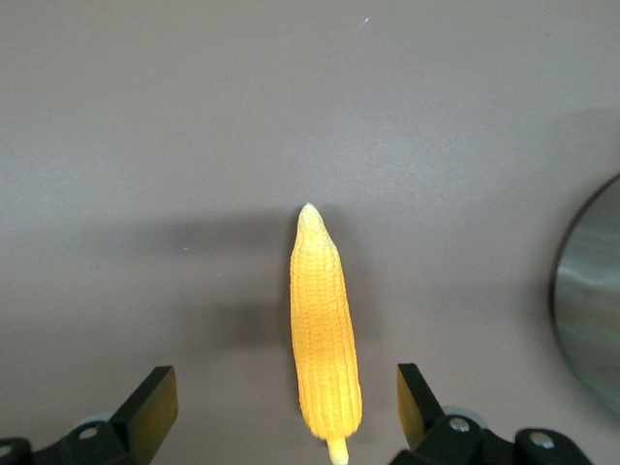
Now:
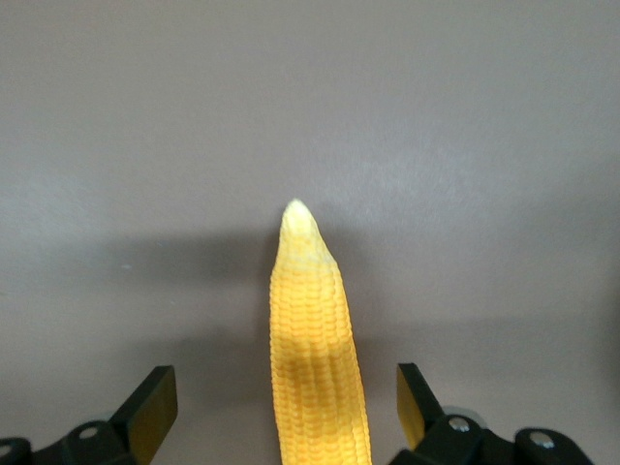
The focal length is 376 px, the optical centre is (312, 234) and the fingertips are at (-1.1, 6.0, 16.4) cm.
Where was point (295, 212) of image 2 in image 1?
[308, 212]
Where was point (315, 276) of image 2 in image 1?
[321, 256]
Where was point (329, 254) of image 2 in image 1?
[331, 241]
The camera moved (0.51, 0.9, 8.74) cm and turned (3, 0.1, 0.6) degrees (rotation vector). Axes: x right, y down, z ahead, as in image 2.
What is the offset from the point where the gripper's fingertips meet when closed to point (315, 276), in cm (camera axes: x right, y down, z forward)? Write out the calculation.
Same point in image 1: (321, 256)
Lens distortion: small
With the camera's turn undone = (321, 256) rotated by (-3, -0.1, -0.6) degrees = (321, 276)
Parallax in x = 321 - 315 = 6 px, too small to triangulate
Depth by eye ≈ 17.9 cm
Right of the camera = (x - centre x) * depth / focal length = (315 - 312) * 17.9 / 376 = 0.1 cm
Down from the camera = (y - centre y) * depth / focal length = (276 - 234) * 17.9 / 376 = 2.0 cm
Offset = (right, down, depth) - fingertips = (0.1, 2.0, 17.9) - (-1.1, 6.0, 16.4) = (1.2, -4.0, 1.5) cm
Between the fingers? no
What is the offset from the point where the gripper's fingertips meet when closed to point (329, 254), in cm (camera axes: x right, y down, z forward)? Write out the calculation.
Same point in image 1: (331, 241)
Lens distortion: small
With the camera's turn undone = (331, 241) rotated by (-3, -0.1, -0.6) degrees = (331, 261)
Parallax in y = 261 - 254 = 7 px, too small to triangulate
Depth by eye ≈ 19.5 cm
Right of the camera = (x - centre x) * depth / focal length = (329 - 312) * 19.5 / 376 = 0.9 cm
Down from the camera = (y - centre y) * depth / focal length = (254 - 234) * 19.5 / 376 = 1.0 cm
Offset = (right, down, depth) - fingertips = (0.9, 1.0, 19.5) - (-1.1, 6.0, 16.4) = (2.0, -5.0, 3.1) cm
Between the fingers? no
